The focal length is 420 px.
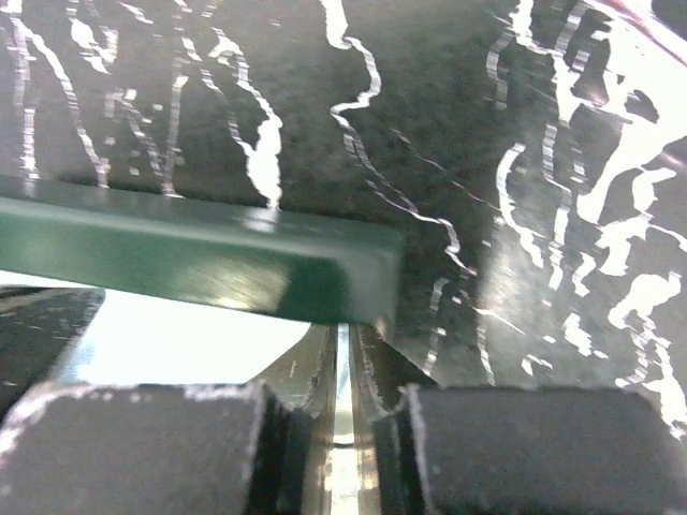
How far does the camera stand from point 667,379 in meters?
0.140

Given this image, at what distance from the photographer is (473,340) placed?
0.490 feet

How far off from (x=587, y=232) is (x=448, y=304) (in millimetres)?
51

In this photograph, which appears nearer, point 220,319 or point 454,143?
point 454,143

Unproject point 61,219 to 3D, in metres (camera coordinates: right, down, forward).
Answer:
(-0.091, -0.014, 0.132)

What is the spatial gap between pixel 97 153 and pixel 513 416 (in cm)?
17.9

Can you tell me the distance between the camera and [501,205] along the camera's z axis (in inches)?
5.48

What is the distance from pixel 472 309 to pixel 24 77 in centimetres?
19.2

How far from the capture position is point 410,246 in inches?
5.80

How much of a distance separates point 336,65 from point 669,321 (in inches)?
5.47

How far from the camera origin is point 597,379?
14.4cm

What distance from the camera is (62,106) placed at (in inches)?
6.35

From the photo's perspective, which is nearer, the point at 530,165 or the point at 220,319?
the point at 530,165

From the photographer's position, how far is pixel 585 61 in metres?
0.127

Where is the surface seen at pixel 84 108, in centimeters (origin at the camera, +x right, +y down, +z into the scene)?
(-10.1, -5.9, 16.0)

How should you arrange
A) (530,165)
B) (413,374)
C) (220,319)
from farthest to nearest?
(220,319) → (530,165) → (413,374)

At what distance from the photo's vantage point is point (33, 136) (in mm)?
166
